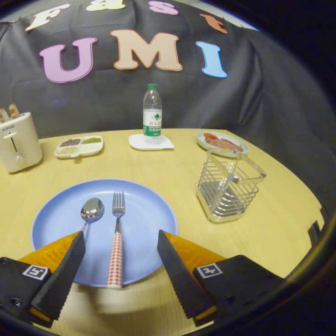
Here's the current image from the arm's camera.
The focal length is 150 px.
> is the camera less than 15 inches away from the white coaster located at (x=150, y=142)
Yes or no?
No
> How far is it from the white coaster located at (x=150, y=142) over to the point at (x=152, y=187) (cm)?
24.9 centimetres
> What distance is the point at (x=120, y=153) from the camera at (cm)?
43.8 centimetres
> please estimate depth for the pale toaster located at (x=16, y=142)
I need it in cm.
23.8 centimetres
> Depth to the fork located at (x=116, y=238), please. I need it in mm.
163 millimetres
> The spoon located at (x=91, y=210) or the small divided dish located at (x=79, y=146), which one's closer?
The spoon
